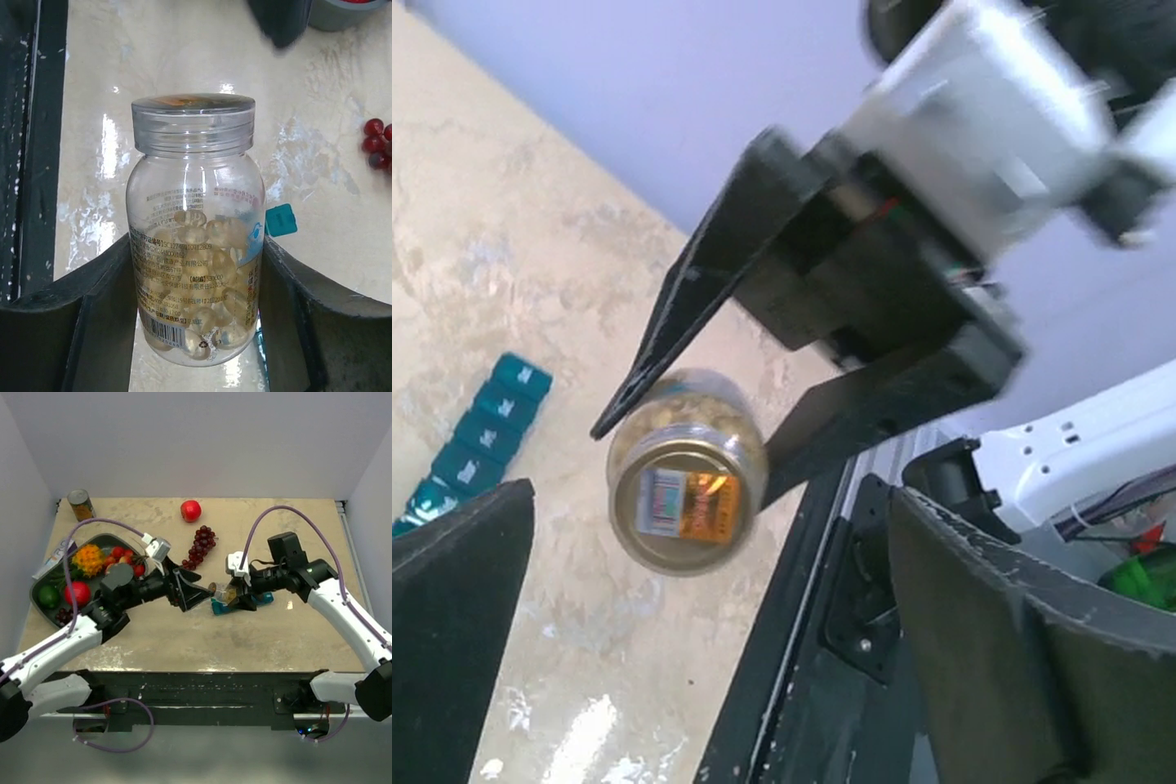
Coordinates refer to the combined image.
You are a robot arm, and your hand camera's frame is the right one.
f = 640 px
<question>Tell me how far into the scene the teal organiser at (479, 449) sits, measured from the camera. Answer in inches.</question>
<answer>15.2 in.</answer>
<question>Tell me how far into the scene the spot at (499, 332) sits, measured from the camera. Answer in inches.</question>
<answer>18.8 in.</answer>
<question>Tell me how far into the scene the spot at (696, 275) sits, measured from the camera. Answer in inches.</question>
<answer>7.7 in.</answer>
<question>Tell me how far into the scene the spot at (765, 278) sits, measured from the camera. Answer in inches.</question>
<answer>9.0 in.</answer>
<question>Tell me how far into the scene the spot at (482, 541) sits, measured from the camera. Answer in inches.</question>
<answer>4.5 in.</answer>
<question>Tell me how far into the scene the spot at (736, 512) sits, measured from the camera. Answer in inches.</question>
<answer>6.6 in.</answer>
